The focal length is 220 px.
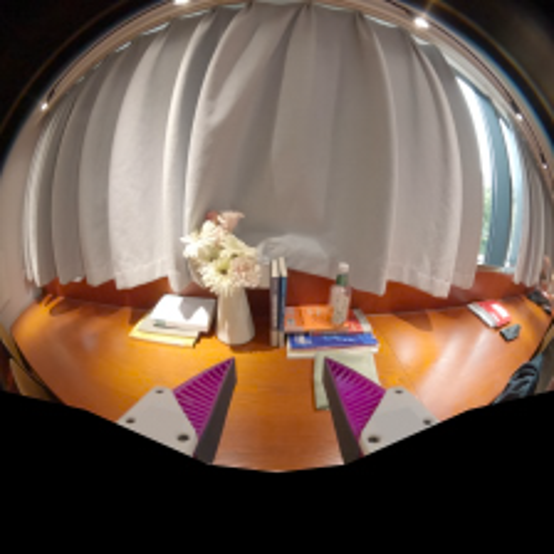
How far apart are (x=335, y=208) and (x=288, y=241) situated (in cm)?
19.2

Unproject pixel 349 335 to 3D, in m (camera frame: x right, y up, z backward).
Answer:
(0.238, -0.193, -0.666)

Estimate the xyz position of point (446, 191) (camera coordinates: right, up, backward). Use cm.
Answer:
(57.0, 28.6, -51.2)

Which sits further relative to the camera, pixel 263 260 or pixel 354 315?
pixel 354 315

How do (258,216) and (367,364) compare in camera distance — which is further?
(258,216)

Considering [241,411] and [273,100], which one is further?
[273,100]

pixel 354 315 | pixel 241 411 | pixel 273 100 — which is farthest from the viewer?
pixel 354 315

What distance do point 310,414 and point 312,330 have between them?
0.287 metres

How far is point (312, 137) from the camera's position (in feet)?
1.897

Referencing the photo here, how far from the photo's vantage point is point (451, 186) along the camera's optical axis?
0.492 m

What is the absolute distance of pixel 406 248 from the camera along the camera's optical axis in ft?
2.257

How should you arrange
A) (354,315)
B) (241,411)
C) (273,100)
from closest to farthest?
1. (241,411)
2. (273,100)
3. (354,315)

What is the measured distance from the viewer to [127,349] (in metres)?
0.577

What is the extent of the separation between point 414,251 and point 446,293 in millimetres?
198

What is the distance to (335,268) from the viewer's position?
724 mm

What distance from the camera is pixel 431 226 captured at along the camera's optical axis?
59.2 cm

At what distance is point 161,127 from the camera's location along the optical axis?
530 mm

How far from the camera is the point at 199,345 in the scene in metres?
0.651

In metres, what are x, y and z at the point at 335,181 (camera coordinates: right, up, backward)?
(0.189, 0.310, -0.644)

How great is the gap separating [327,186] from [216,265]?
1.427 feet

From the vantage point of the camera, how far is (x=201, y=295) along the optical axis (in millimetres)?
793

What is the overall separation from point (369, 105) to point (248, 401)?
0.935 meters

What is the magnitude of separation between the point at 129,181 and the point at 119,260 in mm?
269
